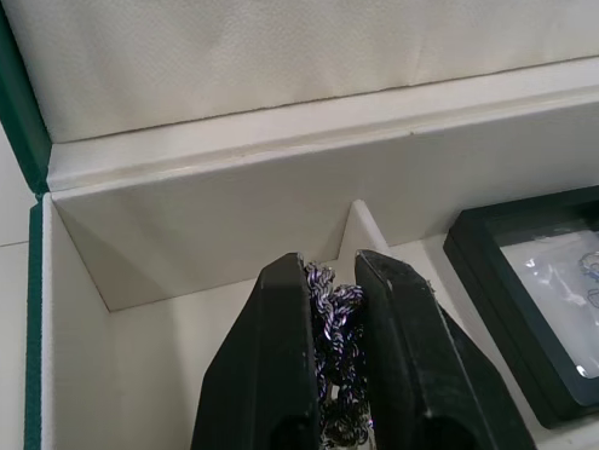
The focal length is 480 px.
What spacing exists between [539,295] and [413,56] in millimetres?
89

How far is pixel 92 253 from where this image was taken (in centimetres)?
12.6

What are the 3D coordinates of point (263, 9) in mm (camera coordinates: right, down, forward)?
(-9, -52, 113)

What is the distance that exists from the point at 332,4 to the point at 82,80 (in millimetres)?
63

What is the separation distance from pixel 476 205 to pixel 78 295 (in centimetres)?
12.9

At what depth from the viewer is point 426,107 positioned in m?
0.137

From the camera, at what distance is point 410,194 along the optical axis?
0.152m

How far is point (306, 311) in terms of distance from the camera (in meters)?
0.073

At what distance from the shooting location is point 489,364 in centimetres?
6.7

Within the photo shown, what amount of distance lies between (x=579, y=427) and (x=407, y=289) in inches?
3.97

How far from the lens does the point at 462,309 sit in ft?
0.537

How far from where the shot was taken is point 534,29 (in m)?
0.142

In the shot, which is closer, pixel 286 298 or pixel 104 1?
pixel 286 298

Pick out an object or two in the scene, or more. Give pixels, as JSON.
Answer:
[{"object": "twisted silver chain", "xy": [335, 318]}]

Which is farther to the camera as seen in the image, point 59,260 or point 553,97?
point 553,97

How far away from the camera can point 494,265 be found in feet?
0.514

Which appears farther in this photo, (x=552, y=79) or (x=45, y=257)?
(x=552, y=79)

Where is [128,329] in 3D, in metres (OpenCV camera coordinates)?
(-0.053, 0.032, 0.147)
